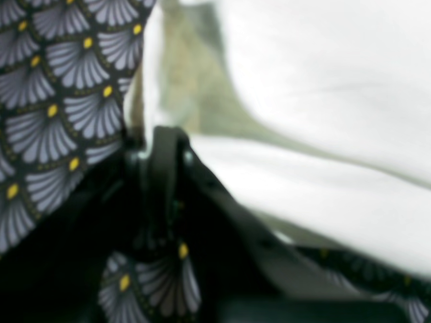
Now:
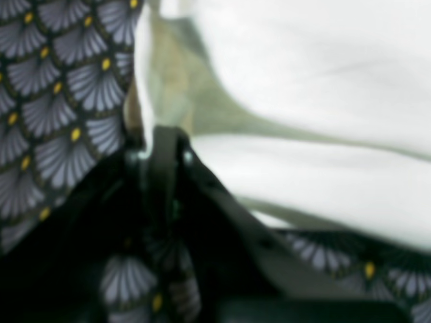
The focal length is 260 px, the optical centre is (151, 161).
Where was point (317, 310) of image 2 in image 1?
on the gripper
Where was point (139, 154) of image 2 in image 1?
on the gripper
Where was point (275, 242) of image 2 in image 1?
on the gripper
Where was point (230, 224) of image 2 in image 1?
on the gripper
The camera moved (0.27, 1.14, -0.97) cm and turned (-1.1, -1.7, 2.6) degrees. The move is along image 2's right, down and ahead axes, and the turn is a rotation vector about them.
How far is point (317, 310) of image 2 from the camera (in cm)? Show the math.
Same point in image 1: it moves with the camera, so can't triangulate
Estimated depth ≈ 3.9 cm
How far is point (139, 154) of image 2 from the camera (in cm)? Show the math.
Same point in image 1: it moves with the camera, so can't triangulate
Estimated depth ≈ 10.1 cm
